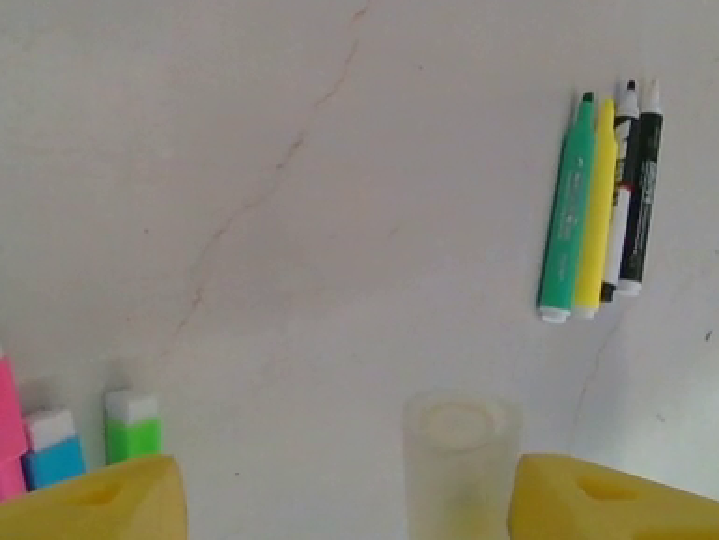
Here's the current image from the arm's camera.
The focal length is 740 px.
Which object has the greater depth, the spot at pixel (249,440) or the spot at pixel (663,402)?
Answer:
the spot at pixel (663,402)
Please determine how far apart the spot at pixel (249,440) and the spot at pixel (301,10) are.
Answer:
5.6 inches
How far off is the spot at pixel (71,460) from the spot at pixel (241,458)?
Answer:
2.6 inches
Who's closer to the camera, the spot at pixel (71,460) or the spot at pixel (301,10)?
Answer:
the spot at pixel (71,460)
